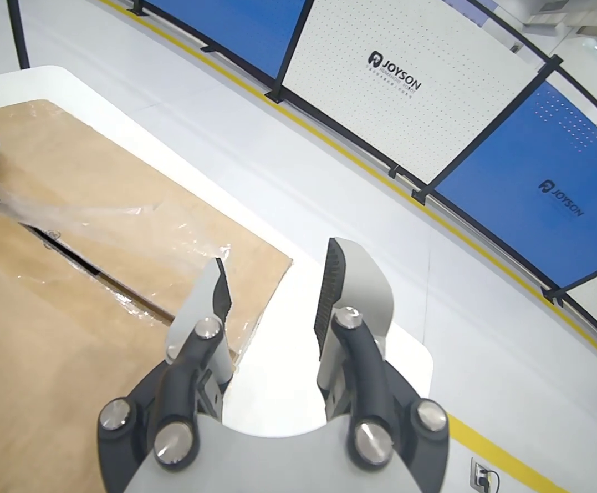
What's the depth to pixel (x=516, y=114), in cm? 176.1 cm
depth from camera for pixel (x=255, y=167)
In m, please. 1.578 m
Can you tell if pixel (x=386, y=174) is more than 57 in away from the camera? Yes
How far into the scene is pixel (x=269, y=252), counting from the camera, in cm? 26.0 cm
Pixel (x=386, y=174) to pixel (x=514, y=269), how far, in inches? 53.2 in
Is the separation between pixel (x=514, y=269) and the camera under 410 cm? Yes
